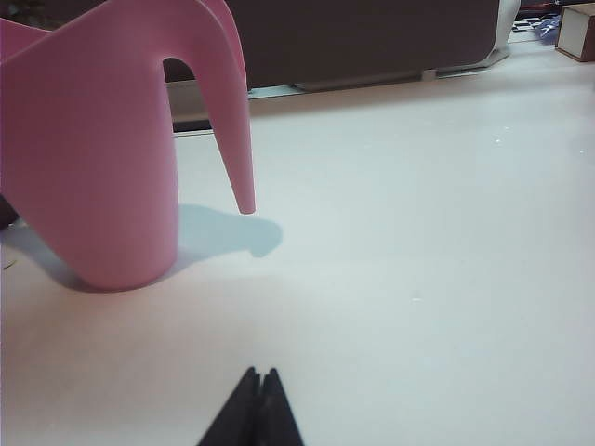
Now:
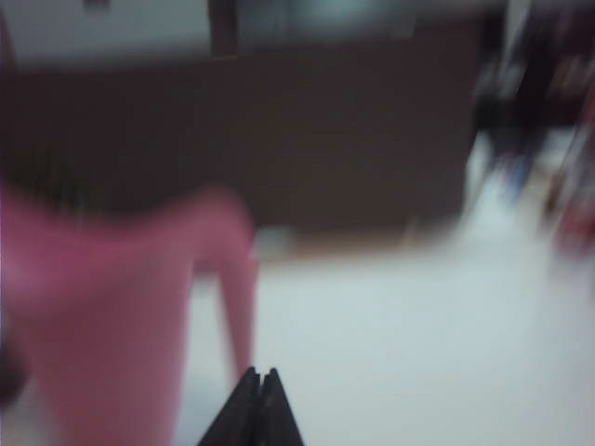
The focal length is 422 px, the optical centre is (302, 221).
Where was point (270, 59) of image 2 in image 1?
out of view
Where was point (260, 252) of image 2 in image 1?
[264, 100]
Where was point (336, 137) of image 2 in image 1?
out of view
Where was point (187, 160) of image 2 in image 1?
out of view
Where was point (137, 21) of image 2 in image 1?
out of view
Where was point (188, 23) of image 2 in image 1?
out of view
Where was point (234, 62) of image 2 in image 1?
out of view
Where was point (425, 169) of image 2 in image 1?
out of view
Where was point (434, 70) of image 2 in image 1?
out of view
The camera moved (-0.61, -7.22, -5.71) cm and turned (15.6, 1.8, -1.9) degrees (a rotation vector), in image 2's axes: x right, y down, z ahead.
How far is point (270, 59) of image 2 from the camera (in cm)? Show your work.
Same point in image 1: out of view, so can't triangulate
Depth: about 71.5 cm
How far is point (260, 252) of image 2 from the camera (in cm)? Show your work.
Same point in image 1: (264, 100)
Lens distortion: small
Corrected for the turn = (264, 100) rotated by (-15.6, -1.8, 1.9) degrees = (254, 217)
Shift in y = 217 - 252 = -35 px
Pixels from centre = 217 - 221 = -4 px
Depth = (focal length * move down - pixels from centre * move ahead) / shift = (422 * (-7.22) - (-4) * (-5.71)) / (-35) = (-3046.84 - 22.84) / (-35) = -3069.68 / (-35) = 87.7 cm
